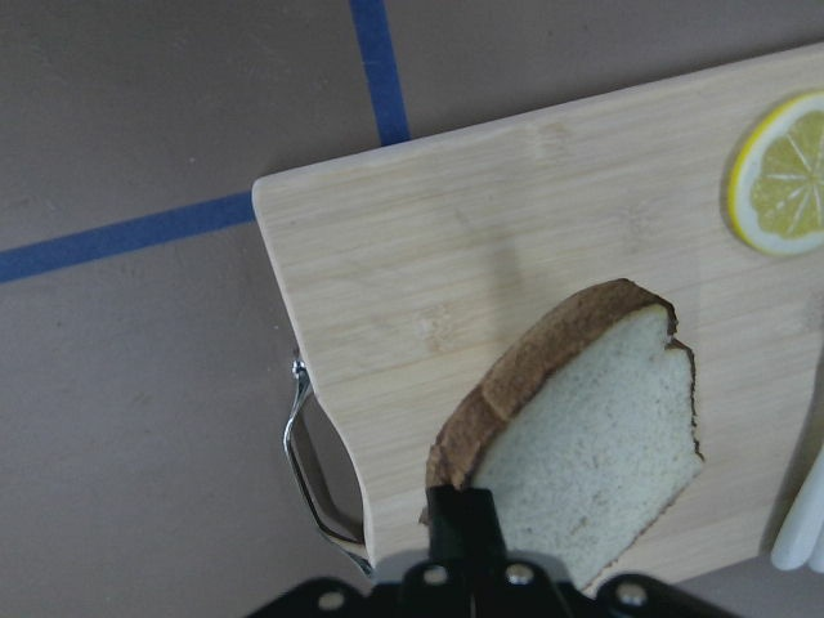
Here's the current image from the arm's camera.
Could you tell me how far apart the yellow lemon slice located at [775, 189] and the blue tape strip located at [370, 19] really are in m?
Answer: around 0.148 m
